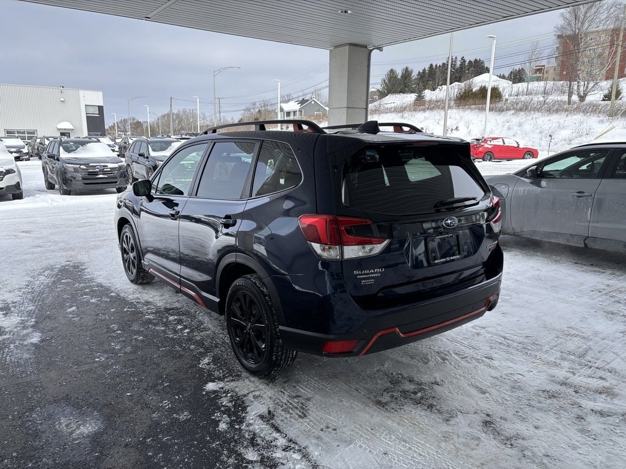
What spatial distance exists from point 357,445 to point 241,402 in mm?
869

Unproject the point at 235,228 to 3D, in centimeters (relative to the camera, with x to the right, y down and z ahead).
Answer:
(-57, -4, 330)

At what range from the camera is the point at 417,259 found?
2885mm

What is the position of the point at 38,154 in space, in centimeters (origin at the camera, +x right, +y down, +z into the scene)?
(-2095, -609, 3447)

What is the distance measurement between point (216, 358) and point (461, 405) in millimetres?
1899

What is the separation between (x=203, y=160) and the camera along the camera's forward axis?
405cm

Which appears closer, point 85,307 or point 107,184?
point 85,307

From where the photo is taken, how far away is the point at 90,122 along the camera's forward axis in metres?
67.1

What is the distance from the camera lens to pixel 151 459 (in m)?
2.51

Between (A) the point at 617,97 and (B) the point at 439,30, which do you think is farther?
(A) the point at 617,97

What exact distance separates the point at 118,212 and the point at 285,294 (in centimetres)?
361

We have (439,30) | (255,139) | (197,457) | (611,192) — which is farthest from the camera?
(439,30)

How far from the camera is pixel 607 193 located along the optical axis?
19.3 ft

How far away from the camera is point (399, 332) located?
2832 mm

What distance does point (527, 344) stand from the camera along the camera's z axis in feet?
12.8

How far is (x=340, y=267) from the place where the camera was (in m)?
2.66

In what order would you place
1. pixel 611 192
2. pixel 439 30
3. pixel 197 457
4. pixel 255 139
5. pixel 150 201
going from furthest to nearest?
pixel 439 30 > pixel 611 192 > pixel 150 201 > pixel 255 139 > pixel 197 457

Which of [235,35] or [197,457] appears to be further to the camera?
[235,35]

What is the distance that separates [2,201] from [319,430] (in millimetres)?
13422

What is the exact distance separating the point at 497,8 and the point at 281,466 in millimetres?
9299

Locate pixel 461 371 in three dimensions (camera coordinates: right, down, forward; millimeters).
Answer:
(1138, 1049, 3449)

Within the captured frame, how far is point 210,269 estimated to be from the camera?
3633mm

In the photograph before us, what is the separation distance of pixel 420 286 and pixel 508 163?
29.2 meters
